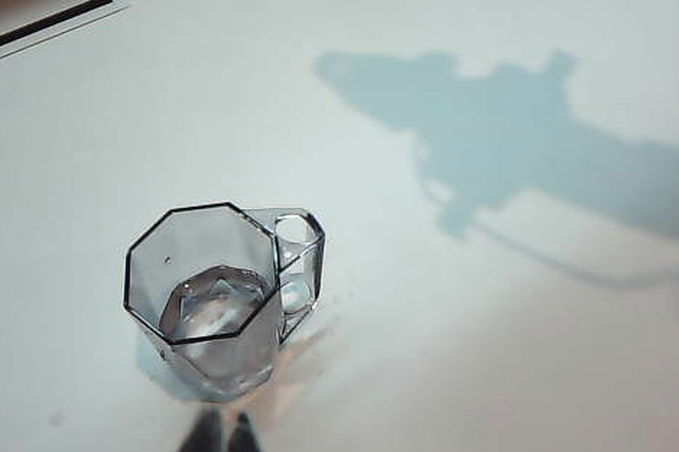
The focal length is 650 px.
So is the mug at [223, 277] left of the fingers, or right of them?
Left
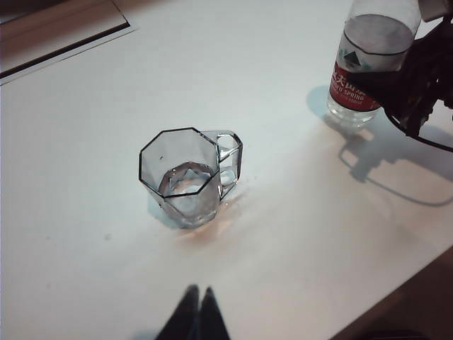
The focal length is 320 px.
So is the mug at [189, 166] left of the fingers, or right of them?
Left
